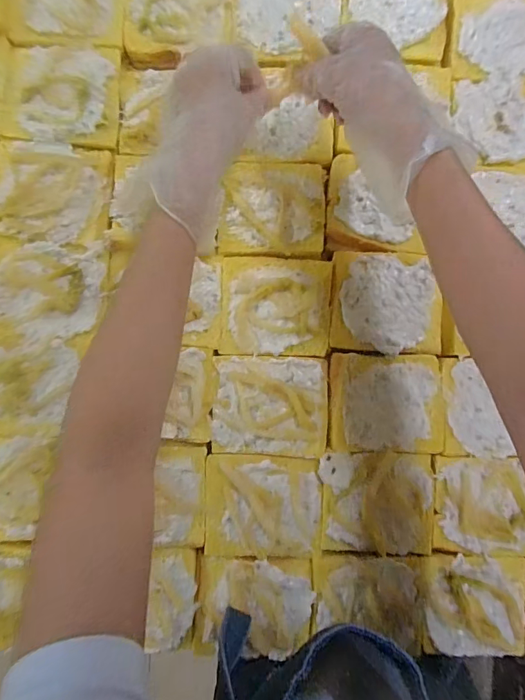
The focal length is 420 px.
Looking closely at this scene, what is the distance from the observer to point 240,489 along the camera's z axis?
0.369m

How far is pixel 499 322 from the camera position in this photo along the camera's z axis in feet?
0.775

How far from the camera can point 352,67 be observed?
27.7 centimetres

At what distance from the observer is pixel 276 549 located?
37.0 cm

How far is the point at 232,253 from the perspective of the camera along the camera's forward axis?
381 mm

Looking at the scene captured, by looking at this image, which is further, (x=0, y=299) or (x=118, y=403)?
(x=0, y=299)

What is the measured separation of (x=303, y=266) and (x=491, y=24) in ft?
0.969

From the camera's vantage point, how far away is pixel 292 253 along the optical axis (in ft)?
1.256

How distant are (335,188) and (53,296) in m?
0.272

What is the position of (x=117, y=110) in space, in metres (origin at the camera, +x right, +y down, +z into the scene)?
(-0.131, -0.216, 0.378)

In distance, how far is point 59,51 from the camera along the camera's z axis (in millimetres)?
376

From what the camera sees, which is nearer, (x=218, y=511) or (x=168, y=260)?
(x=168, y=260)

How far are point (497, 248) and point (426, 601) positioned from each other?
31.3cm

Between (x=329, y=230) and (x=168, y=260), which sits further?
(x=329, y=230)

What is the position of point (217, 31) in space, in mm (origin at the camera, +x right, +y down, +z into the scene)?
(-42, -293, 385)

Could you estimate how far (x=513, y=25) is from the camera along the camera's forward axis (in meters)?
0.399

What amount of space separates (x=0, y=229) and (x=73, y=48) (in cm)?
17.6

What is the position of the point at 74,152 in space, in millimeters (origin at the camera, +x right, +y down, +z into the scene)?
(-168, -176, 373)

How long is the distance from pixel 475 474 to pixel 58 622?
343 millimetres

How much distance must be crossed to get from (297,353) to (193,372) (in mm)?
95

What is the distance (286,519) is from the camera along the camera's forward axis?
14.69 inches
